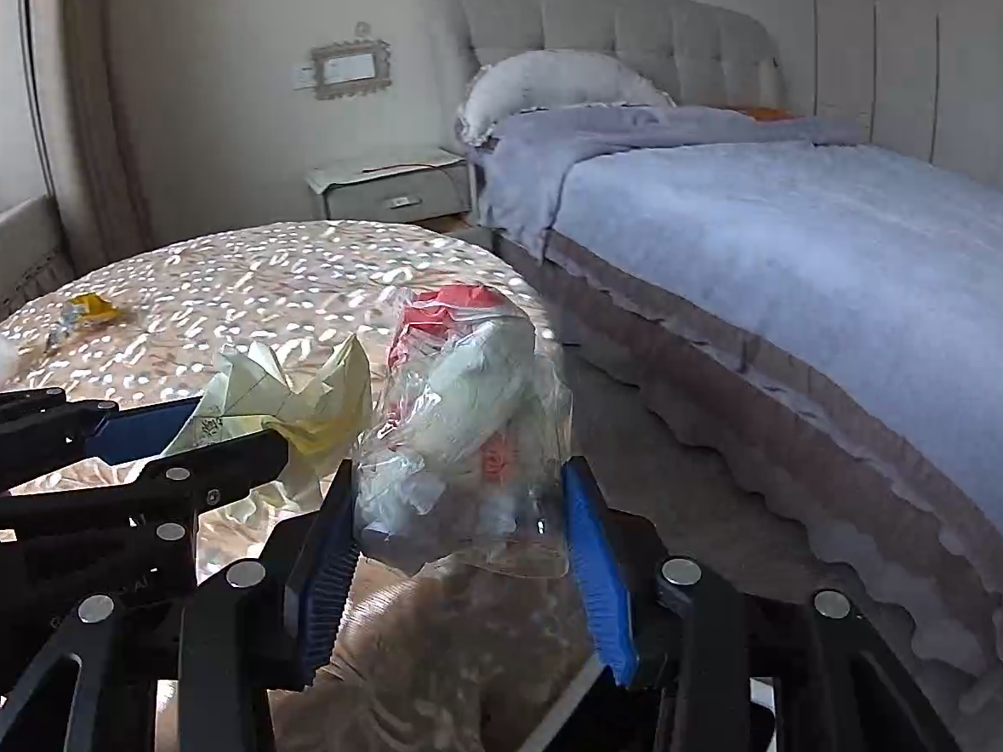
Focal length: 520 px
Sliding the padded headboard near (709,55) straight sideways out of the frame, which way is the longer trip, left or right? left
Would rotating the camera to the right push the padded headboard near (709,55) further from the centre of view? no
